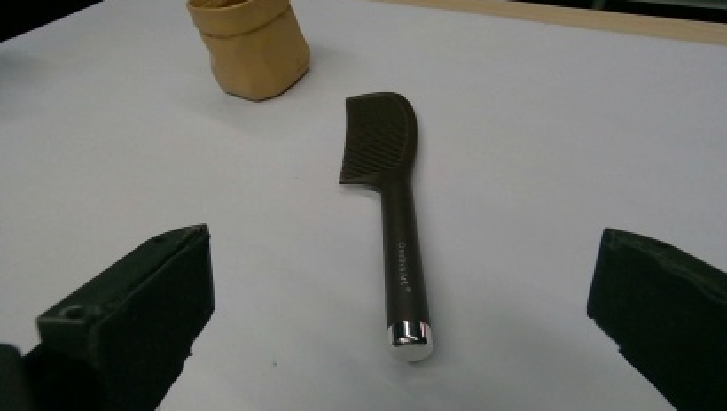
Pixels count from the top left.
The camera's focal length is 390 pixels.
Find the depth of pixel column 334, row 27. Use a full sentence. In camera coordinates, pixel column 334, row 27 has a depth of 41 centimetres.
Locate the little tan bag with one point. column 249, row 43
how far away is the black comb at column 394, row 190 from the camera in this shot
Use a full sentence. The black comb at column 394, row 190 sits 22 centimetres from the camera.
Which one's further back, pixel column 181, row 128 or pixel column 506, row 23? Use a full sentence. Of pixel column 181, row 128 and pixel column 506, row 23, the more remote from the camera is pixel column 506, row 23.
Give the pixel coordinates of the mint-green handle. I don't see any mint-green handle in this image.
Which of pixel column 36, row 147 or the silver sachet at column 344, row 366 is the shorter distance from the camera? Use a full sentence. I'd need a view that shows the silver sachet, and this one doesn't.
